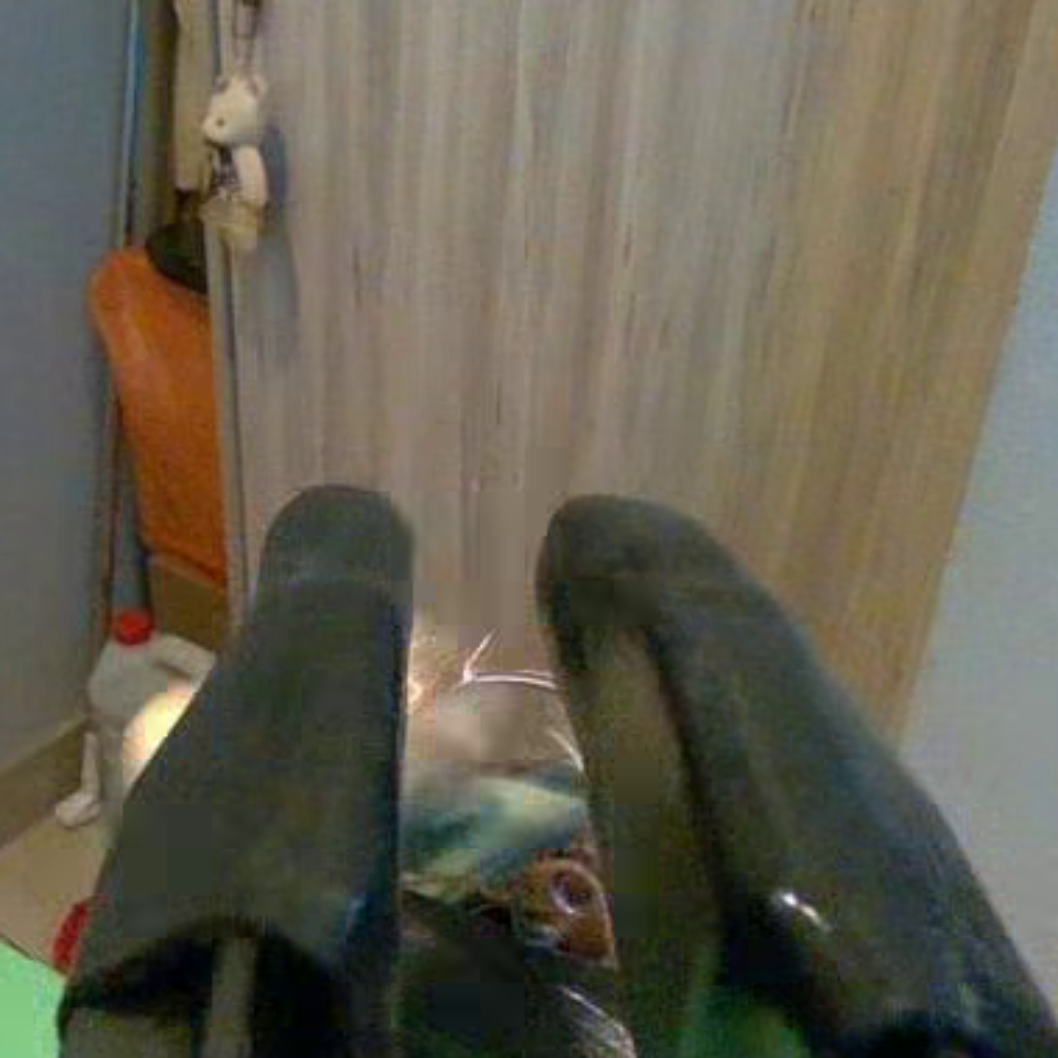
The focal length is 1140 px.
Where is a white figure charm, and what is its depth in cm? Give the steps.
Position in the image: (233, 127)
Endpoints: (234, 73), (234, 247)
Size in the image = 247 - 73 = 174 px
Physical size ≈ 11.7 cm
Depth = focal length · physical size / size in the image = 1140 · 11.7 / 174 = 76.7 cm
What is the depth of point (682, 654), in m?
0.072
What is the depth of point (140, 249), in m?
1.084
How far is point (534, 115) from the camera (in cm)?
67.5
